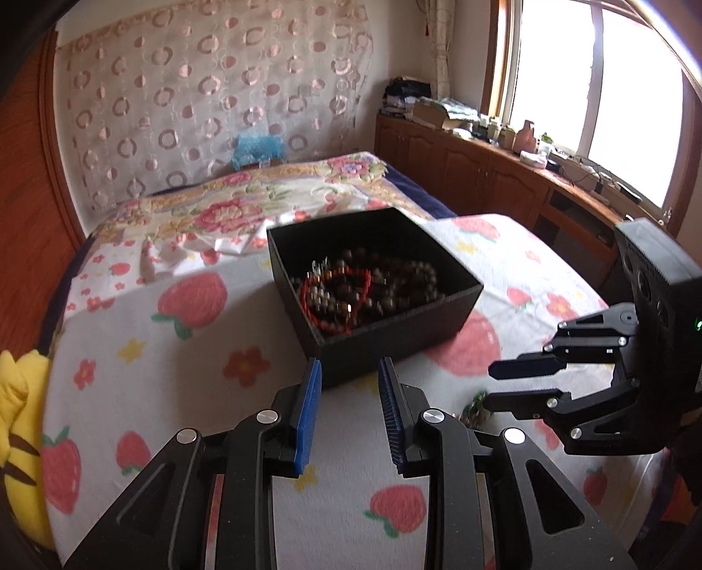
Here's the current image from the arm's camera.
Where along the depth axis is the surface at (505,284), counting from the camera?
270 millimetres
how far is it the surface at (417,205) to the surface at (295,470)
1086 millimetres
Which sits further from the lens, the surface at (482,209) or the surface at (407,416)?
The surface at (482,209)
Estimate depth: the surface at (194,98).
1180 millimetres
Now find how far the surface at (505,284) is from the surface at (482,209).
1308 millimetres
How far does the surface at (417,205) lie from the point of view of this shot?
1021 millimetres
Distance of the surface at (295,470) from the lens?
64 millimetres
